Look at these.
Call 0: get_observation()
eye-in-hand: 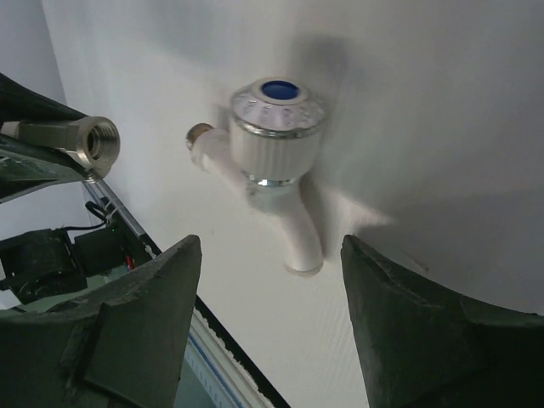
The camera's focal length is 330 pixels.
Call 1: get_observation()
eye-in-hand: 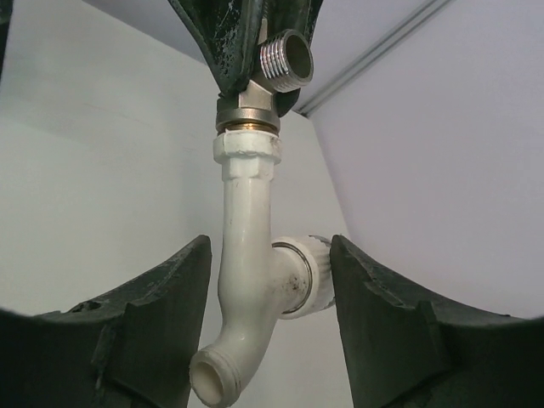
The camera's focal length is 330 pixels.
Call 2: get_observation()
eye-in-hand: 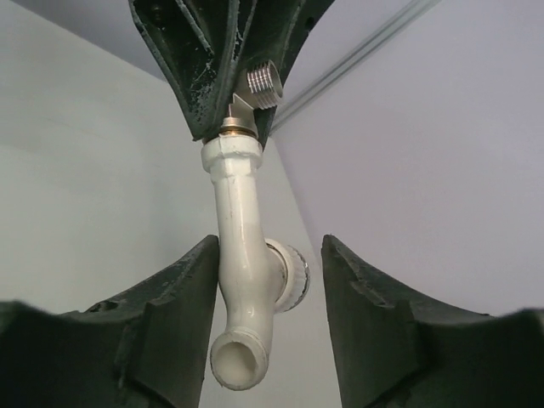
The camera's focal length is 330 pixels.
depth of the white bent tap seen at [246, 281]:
12 cm
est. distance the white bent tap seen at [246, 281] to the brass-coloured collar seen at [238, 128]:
6 cm
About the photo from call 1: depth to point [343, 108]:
92 cm
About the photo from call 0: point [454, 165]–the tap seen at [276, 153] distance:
6 cm
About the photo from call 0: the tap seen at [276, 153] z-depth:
13 cm
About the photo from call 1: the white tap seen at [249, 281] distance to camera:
11 cm
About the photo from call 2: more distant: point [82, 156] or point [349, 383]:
Point [82, 156]
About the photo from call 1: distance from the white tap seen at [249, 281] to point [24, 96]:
45 cm
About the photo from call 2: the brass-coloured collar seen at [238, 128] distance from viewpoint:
14 cm
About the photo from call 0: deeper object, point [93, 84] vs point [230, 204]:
Point [93, 84]
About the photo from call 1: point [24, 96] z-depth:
41 cm
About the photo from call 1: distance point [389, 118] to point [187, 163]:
52 cm
